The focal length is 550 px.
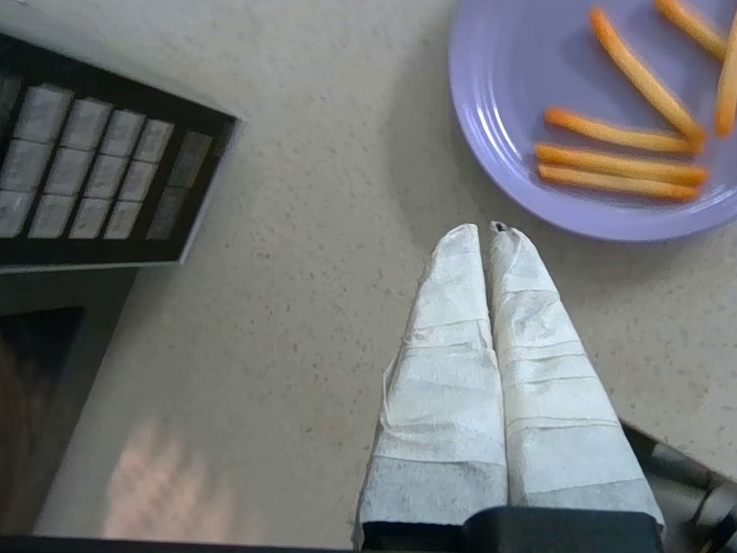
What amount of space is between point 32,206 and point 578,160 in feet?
0.881

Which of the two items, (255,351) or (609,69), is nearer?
(609,69)

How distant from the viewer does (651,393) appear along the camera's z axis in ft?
0.968

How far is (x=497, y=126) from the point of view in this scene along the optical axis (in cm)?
30.5

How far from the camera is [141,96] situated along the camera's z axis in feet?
0.958

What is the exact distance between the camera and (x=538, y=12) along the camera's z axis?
0.290m

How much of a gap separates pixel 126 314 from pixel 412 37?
0.261 metres

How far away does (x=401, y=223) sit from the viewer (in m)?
0.328

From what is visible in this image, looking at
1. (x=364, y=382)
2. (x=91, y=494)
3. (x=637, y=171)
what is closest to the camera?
(x=637, y=171)

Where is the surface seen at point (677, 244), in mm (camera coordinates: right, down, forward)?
(170, -17, 285)

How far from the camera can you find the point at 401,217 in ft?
1.075

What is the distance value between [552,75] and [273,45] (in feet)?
0.551

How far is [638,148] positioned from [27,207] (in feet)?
0.991

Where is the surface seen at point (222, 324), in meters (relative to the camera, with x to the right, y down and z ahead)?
(-0.093, 0.031, 0.370)

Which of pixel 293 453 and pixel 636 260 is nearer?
pixel 636 260

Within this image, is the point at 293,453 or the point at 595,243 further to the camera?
the point at 293,453

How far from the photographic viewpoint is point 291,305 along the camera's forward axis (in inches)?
13.89

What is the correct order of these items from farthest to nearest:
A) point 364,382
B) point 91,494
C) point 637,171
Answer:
point 91,494 → point 364,382 → point 637,171

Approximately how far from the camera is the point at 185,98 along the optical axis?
31.8 cm

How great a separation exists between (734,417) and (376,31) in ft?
0.975

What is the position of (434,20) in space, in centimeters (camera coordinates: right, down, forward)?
(3.8, -14.7, 31.1)

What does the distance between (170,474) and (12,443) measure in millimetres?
106

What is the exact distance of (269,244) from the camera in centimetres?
35.4
